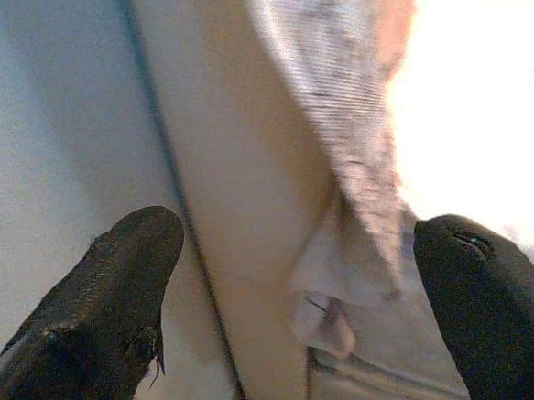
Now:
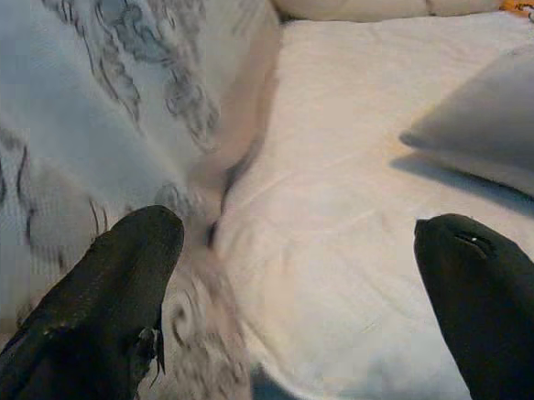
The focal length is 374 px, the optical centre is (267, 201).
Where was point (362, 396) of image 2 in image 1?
hidden
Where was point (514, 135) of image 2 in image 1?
out of view
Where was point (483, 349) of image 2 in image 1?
on the gripper
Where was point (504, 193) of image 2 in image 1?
out of view
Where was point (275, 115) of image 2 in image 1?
[410, 40]
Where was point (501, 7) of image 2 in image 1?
out of view
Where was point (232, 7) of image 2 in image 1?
out of view
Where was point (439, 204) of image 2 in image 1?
out of view
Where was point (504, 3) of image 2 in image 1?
out of view
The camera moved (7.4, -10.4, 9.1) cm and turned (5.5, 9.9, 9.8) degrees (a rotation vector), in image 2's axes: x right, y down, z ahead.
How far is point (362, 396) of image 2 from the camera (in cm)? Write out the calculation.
In image 1: hidden, so can't triangulate
Estimated depth ≈ 29.0 cm
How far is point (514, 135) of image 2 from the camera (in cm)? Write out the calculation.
In image 1: out of view, so can't triangulate
Estimated depth ≈ 37.1 cm
